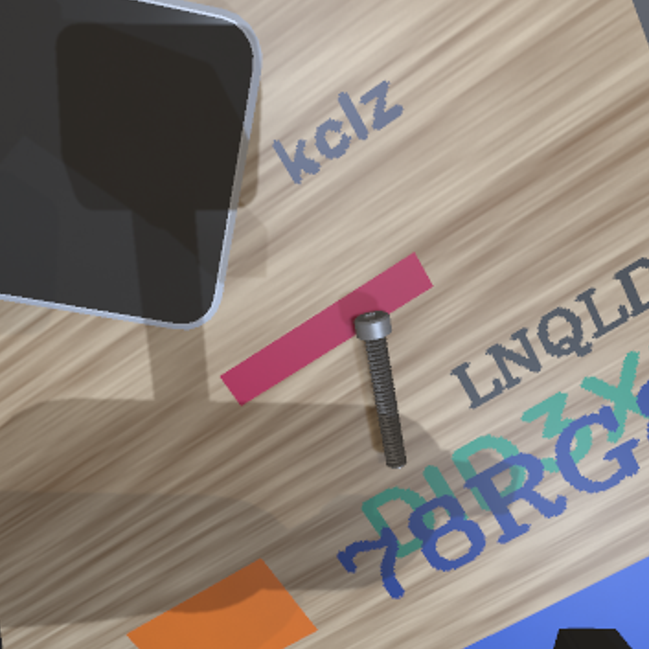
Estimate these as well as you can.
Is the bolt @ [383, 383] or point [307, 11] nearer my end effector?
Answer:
the bolt @ [383, 383]
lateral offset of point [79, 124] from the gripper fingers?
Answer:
left: 4.3 cm
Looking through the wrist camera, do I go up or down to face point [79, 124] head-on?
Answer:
up
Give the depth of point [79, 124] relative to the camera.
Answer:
16.0 cm
